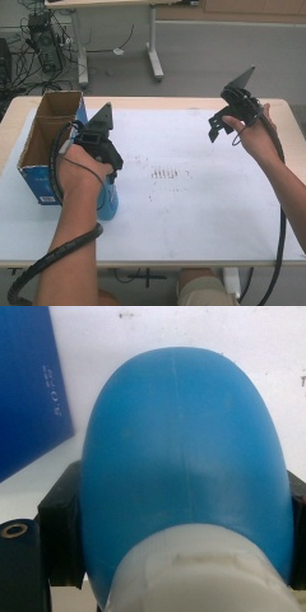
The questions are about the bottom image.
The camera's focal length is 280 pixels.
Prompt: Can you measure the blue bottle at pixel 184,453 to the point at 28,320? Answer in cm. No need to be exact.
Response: My estimate is 14cm.

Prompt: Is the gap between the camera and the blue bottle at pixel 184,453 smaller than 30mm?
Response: no

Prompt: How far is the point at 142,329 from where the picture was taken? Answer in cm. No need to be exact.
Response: I'd estimate 20cm.

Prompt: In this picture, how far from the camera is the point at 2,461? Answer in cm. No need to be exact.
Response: Roughly 11cm from the viewpoint.

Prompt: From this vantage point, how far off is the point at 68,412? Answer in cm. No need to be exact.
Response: 21cm from the camera.

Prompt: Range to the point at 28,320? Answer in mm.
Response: Roughly 156mm.

